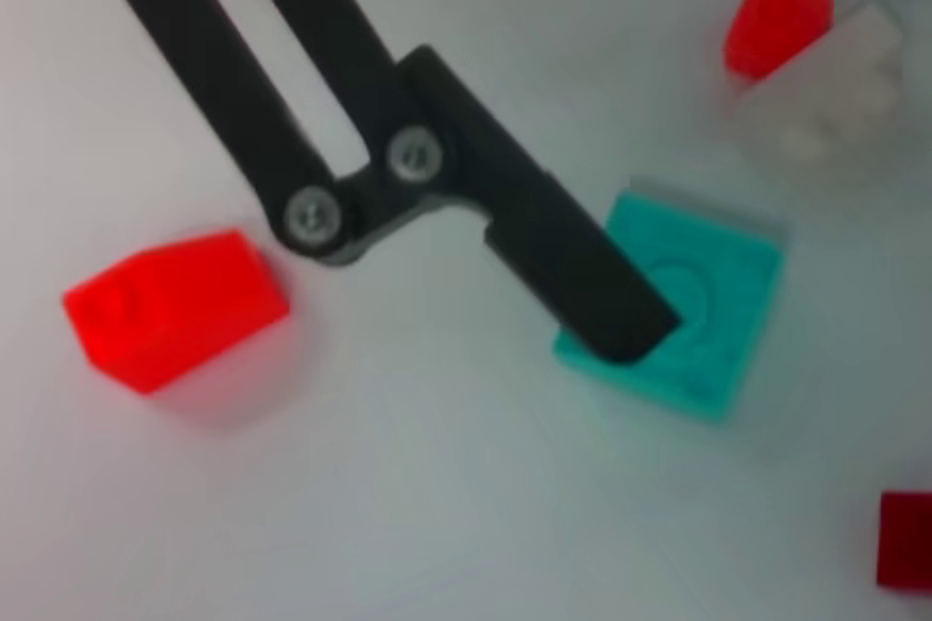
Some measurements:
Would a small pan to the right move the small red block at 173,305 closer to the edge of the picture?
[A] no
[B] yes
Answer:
B
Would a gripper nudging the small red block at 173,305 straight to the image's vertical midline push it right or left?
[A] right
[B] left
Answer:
A
